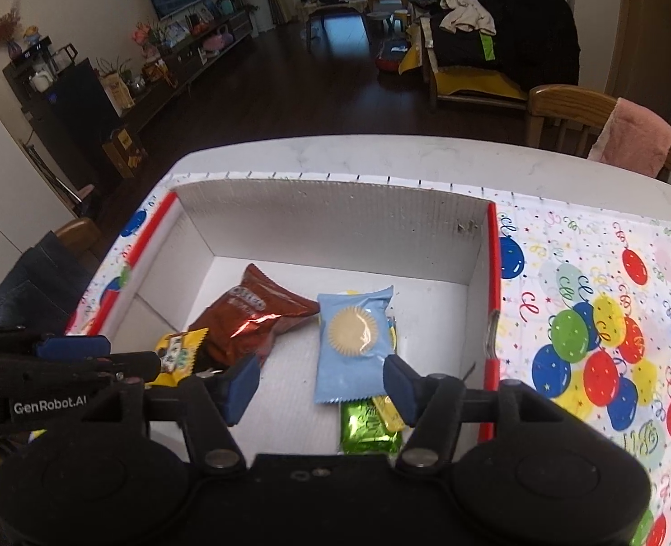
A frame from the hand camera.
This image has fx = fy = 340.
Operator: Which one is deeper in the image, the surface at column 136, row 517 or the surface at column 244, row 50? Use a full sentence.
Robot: In this photo, of the surface at column 244, row 50 and the surface at column 136, row 517, the more distant one is the surface at column 244, row 50.
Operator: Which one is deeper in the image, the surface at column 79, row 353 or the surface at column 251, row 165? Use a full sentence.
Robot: In this photo, of the surface at column 251, row 165 and the surface at column 79, row 353, the more distant one is the surface at column 251, row 165.
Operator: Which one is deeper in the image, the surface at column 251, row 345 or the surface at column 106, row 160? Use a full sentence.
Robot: In this photo, of the surface at column 106, row 160 and the surface at column 251, row 345, the more distant one is the surface at column 106, row 160.
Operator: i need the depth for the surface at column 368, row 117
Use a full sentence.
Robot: The picture puts the surface at column 368, row 117 at a depth of 178 cm.
